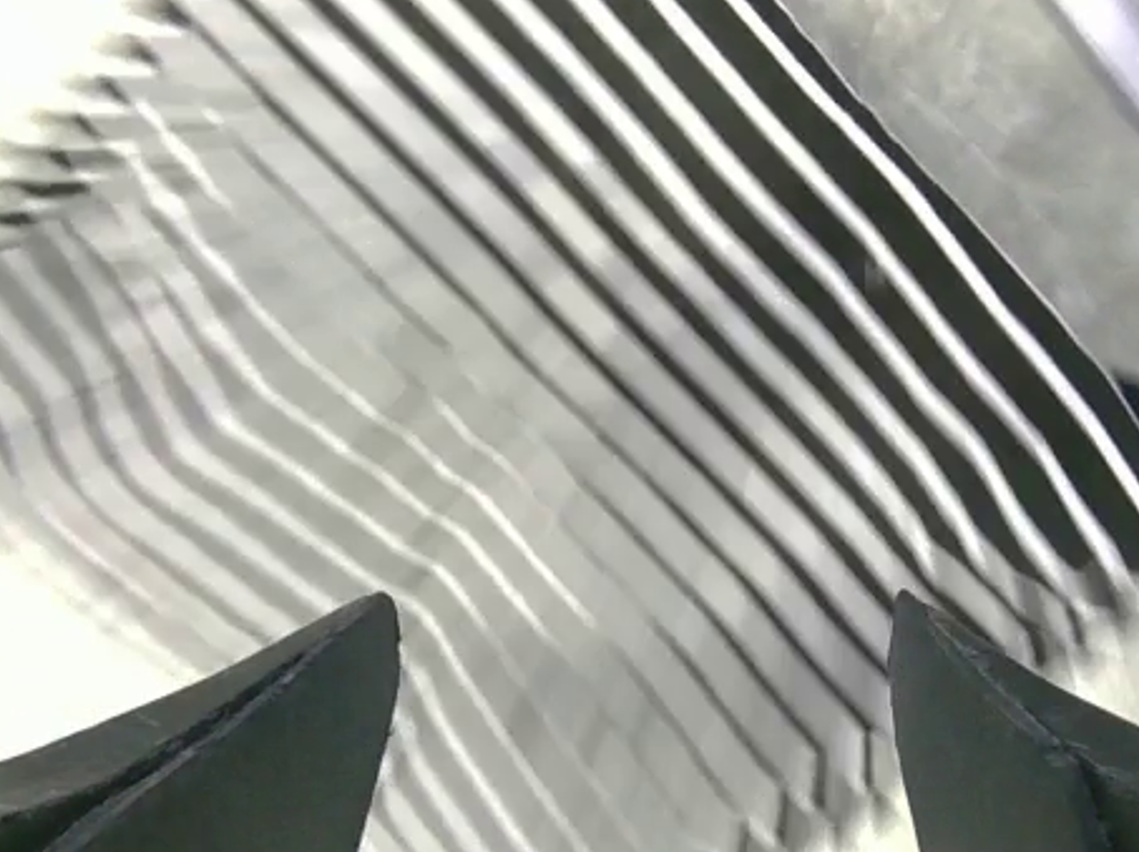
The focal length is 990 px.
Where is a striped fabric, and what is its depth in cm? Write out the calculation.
Pixel: (461, 265)
Edges: (136, 10), (844, 820)
Size in the image = √((844 − 136)² + (820 − 10)²) = 1076 px
True size ≈ 22.0 cm
Distance from the camera = focal length × true size / size in the image = 990 × 22.0 / 1076 = 20.2 cm
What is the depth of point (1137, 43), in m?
0.175
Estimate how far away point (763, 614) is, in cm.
20.5
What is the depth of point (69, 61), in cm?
19.7
